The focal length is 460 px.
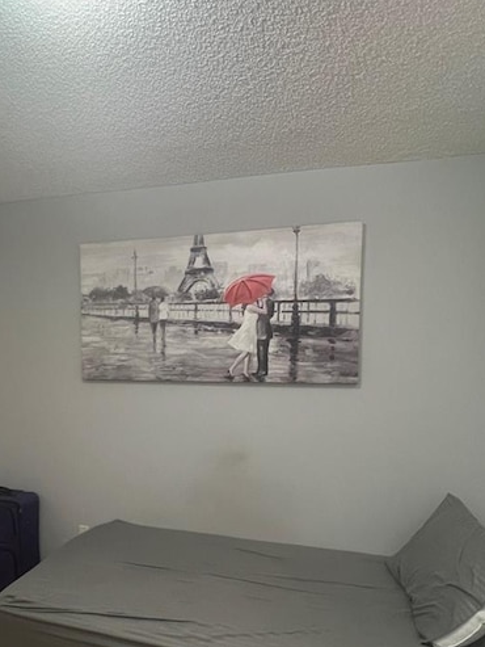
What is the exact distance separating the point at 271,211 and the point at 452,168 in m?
0.86

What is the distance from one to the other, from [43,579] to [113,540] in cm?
56

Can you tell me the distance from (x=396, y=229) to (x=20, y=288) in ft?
7.19

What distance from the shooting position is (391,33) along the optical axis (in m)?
1.65

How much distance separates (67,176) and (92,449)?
5.10ft

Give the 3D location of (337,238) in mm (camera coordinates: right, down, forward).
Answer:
(463, -400, 2534)

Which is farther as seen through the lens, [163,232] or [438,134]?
[163,232]

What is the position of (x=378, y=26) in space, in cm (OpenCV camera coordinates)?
(39, -86, 162)

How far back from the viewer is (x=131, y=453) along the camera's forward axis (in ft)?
8.56

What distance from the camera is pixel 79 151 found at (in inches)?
90.8

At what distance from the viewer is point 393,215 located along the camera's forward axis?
99.8 inches

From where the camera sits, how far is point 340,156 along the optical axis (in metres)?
2.48

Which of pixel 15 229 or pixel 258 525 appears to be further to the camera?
pixel 15 229

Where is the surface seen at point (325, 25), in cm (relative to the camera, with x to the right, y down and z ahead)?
(23, -86, 160)

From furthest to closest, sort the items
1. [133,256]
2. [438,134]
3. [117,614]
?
[133,256]
[438,134]
[117,614]

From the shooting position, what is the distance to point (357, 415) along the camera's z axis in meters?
2.44

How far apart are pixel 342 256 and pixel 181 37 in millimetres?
1286

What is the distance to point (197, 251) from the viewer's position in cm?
264

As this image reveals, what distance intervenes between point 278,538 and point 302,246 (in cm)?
159

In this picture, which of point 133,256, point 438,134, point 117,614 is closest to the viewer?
point 117,614

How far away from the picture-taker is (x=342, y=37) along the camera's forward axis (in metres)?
1.66

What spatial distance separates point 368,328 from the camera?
248 cm
